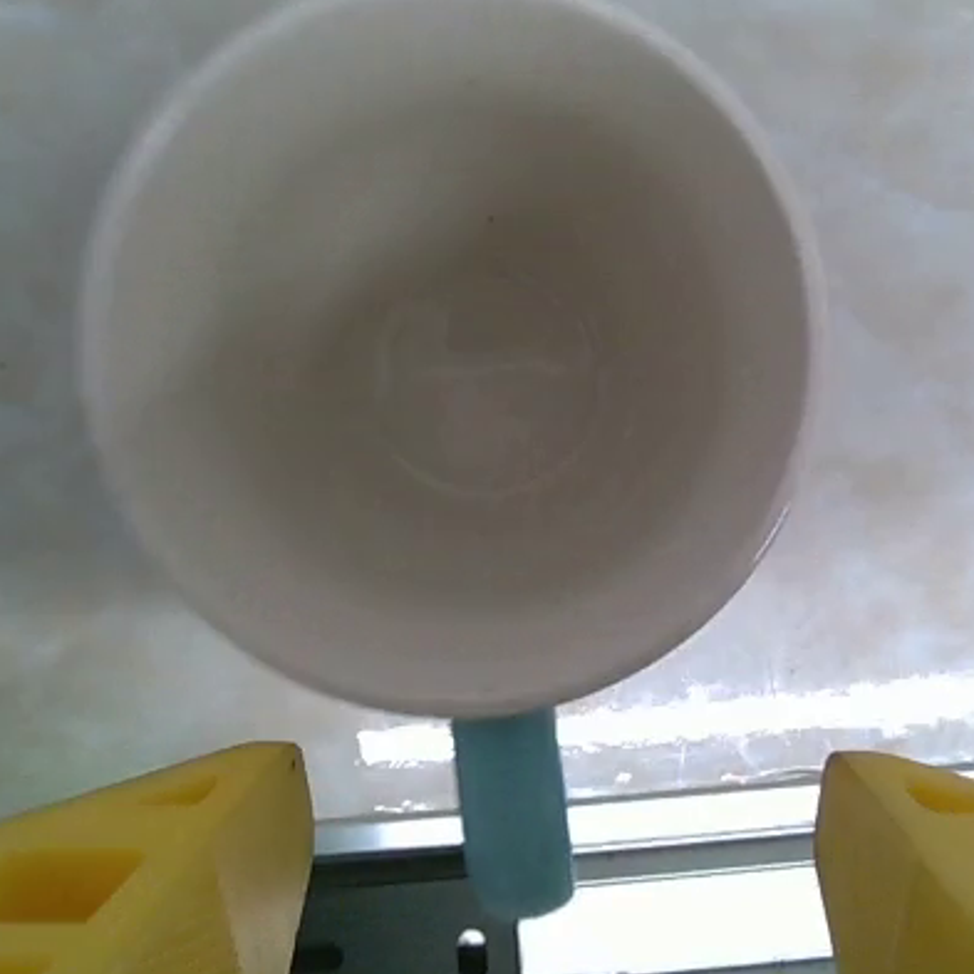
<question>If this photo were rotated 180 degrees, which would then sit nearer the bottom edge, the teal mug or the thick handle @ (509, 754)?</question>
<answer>The teal mug.</answer>
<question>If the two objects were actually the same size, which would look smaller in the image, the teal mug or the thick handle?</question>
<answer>The teal mug.</answer>
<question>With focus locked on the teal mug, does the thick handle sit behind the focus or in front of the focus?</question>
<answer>In front of the focus.</answer>
